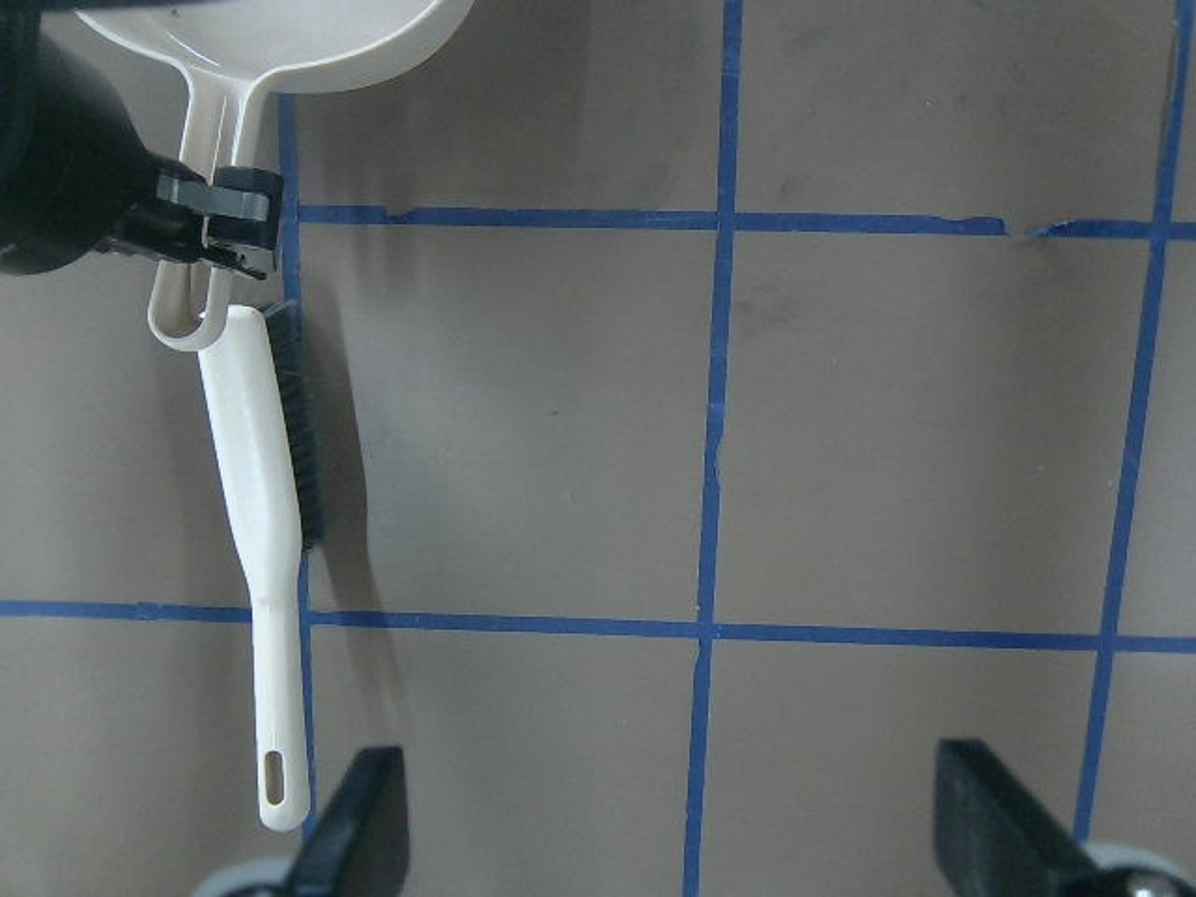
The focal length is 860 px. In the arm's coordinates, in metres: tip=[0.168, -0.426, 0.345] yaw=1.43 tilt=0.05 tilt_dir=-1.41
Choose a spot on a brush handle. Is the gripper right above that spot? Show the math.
Brush handle: pixel (238, 363)
Where the gripper would land: (650, 484)
Gap right in the image ≈ -0.212 m
Gap up in the image ≈ 0.074 m
Image right, in the arm's axes = (cos(yaw), sin(yaw)) = (cos(1.43), sin(1.43)) = (0.140, 0.990)
Image up, in the arm's axes = (-sin(yaw), cos(yaw)) = (-0.990, 0.140)
Move = gap right * image right + gap up * image up = -0.212 * (0.140, 0.990) + 0.074 * (-0.990, 0.140) = (-0.103, -0.200) m
New position = tip + move = (0.168, -0.426) + (-0.103, -0.200) = (0.065, -0.626) m
Length of the move = sqrt((-0.103)^2 + (-0.200)^2) = 0.225 m
Lined up (within 0.02 m)? 0.225 >= 0.02, so no
